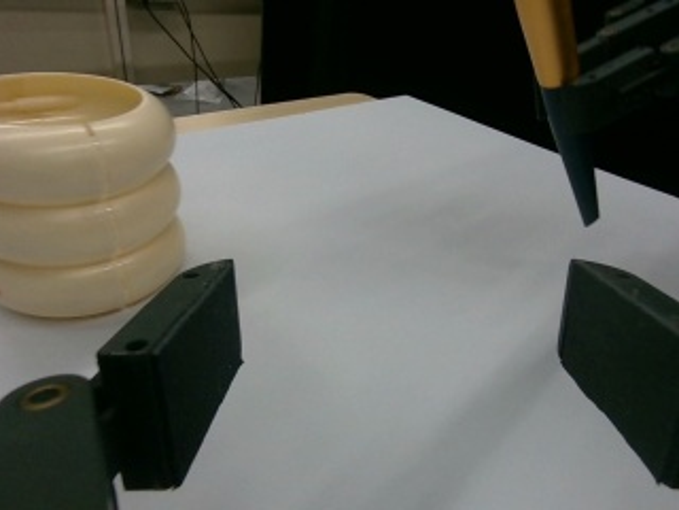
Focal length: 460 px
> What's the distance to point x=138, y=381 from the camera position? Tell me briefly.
The distance between the lens and point x=138, y=381 is 66 mm.
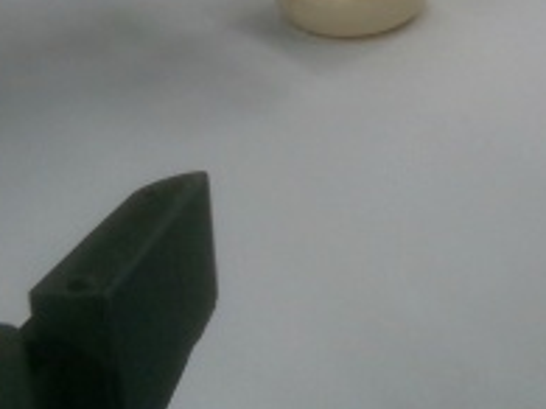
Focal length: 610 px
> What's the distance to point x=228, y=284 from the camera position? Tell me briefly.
The distance between the lens and point x=228, y=284 is 248 mm.
